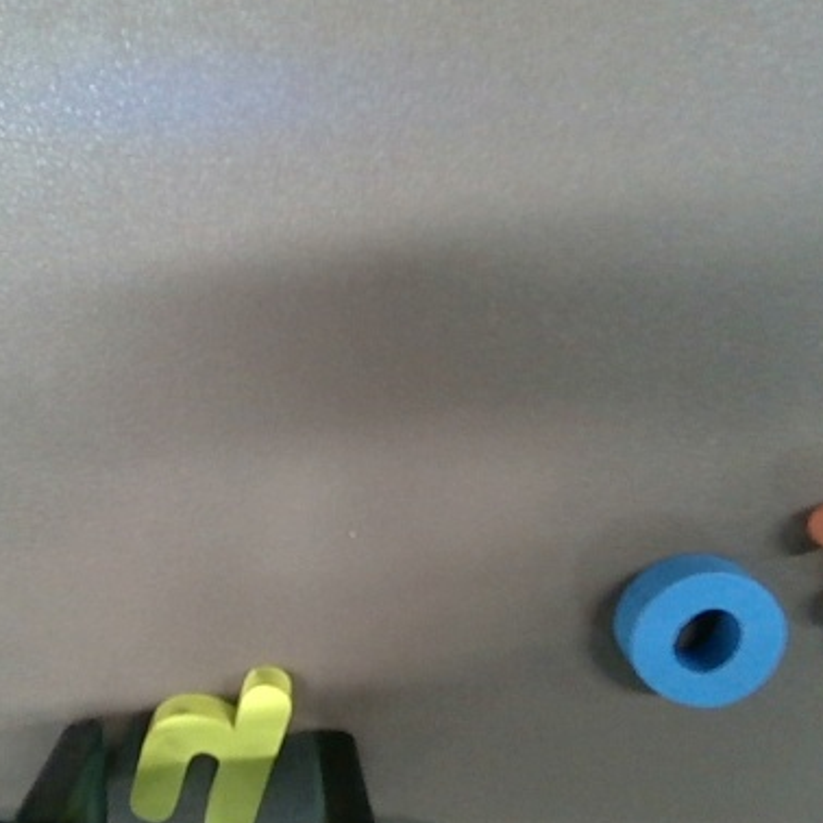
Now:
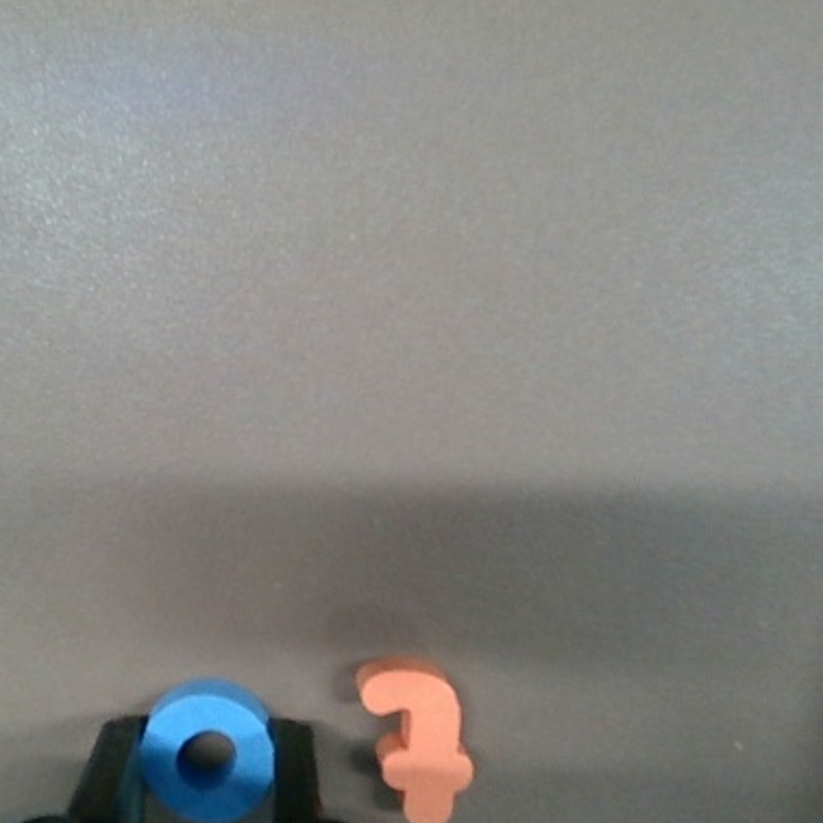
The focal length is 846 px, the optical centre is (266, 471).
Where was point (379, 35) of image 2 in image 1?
out of view
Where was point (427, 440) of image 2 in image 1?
out of view
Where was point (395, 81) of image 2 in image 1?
out of view
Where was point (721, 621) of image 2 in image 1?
out of view
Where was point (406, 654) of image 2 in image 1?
out of view
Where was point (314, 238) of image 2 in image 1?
[710, 16]
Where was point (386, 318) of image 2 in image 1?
[810, 97]
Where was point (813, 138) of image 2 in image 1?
out of view
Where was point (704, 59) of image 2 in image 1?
out of view
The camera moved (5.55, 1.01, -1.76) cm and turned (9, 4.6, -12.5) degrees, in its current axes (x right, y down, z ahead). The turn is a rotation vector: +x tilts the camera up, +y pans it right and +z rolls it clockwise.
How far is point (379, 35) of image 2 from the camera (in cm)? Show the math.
Match in image 1: out of view, so can't triangulate
Depth by eye ≈ 14.6 cm
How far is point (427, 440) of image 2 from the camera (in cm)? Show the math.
Match in image 1: out of view, so can't triangulate
Depth by eye ≈ 15.4 cm
